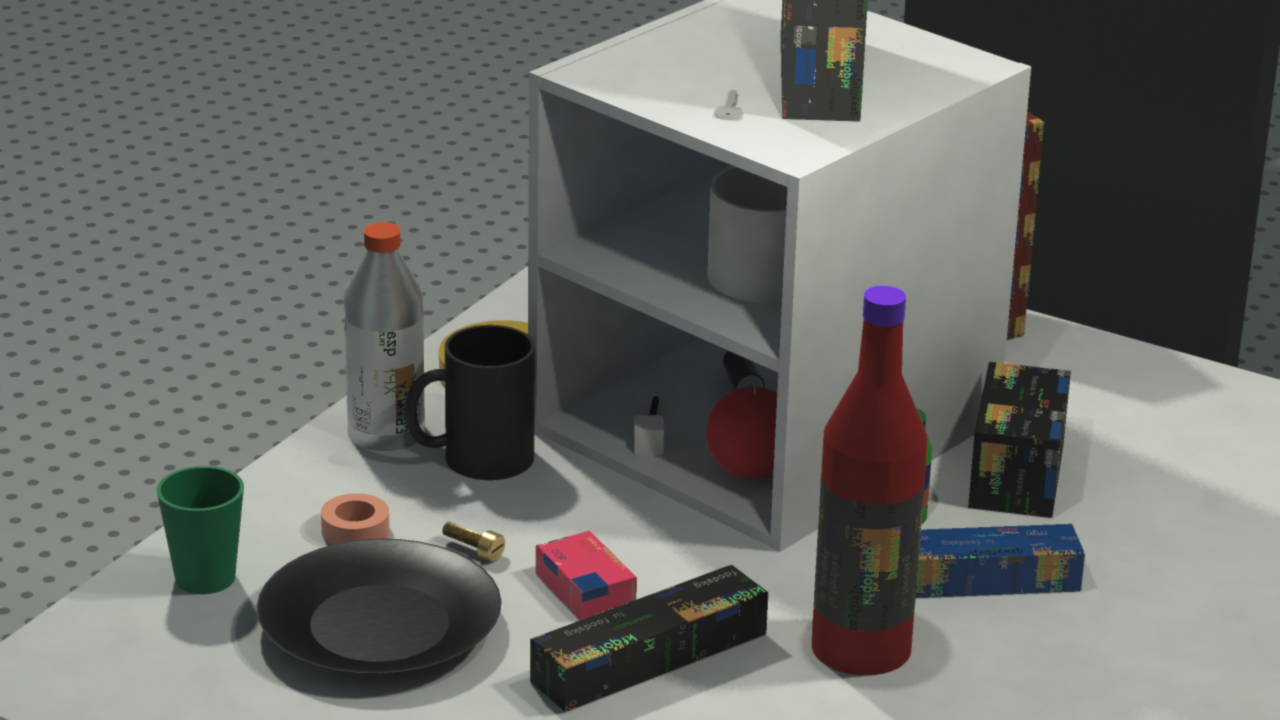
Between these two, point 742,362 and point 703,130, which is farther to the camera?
point 742,362

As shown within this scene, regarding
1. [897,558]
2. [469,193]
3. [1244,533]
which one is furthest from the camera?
[469,193]

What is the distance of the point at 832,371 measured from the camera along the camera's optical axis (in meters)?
2.430

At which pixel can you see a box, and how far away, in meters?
(1019, 439), 2.487 meters

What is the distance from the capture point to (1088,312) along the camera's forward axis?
4232mm

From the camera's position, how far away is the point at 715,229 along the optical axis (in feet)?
8.099

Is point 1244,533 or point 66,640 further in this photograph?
point 1244,533

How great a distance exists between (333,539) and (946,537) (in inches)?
19.04

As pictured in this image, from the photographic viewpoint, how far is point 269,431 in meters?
4.160

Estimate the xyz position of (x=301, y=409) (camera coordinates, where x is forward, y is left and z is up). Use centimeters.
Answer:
(421.3, 46.1, -6.7)

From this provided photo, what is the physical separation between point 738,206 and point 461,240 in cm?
226.0

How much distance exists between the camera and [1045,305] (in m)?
4.263

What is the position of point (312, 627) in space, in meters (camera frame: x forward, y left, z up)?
(2.348, 0.248, -0.203)

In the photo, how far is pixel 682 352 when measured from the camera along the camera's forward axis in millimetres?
2727

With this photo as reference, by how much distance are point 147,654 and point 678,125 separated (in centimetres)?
56.9

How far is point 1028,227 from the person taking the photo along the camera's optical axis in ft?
8.968

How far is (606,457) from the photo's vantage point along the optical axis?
2568 mm

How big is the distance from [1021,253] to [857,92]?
0.412m
